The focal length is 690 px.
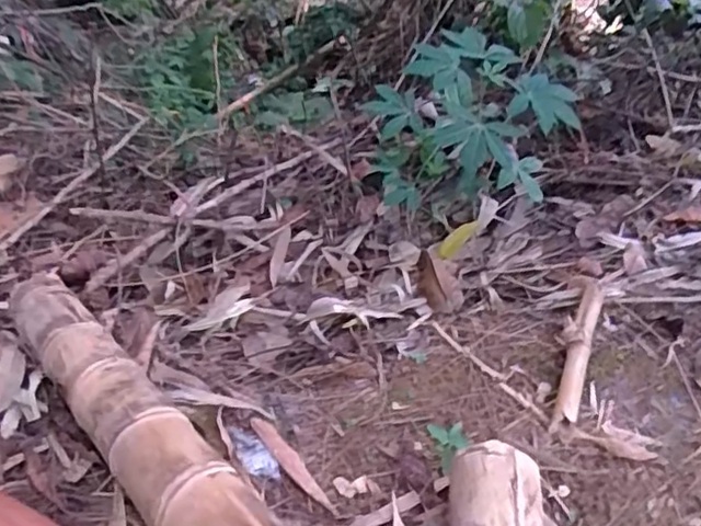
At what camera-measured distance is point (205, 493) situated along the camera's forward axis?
23.14 inches

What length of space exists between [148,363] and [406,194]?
52.1 cm

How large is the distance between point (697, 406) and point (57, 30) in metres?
1.96

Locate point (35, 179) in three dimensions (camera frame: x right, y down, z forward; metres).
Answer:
(-0.688, -0.183, 1.530)

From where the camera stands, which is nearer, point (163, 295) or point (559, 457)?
point (559, 457)

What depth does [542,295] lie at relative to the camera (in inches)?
39.62

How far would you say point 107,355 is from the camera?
761 mm

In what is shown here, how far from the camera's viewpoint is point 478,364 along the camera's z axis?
2.852 feet

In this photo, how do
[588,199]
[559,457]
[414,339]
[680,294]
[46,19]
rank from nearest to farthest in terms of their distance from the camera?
[559,457]
[414,339]
[680,294]
[588,199]
[46,19]

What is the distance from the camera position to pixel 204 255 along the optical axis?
114.1 centimetres

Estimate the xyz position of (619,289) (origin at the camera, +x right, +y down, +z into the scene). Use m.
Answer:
(0.398, 0.040, 1.020)

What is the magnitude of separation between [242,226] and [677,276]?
2.249 ft

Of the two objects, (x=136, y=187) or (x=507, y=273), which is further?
(x=136, y=187)

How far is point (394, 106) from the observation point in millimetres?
1220

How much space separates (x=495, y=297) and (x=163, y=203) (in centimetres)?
73.4

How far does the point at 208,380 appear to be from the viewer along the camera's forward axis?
81.2cm

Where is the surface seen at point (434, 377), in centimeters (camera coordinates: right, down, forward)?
(10.3, 14.0, 84.8)

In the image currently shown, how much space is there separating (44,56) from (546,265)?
1720mm

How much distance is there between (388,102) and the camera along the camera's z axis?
1.23m

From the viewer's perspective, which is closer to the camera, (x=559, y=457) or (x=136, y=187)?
(x=559, y=457)

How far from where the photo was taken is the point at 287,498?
0.70 metres

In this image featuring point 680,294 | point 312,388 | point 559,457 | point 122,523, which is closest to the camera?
point 122,523

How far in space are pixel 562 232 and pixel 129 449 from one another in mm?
822
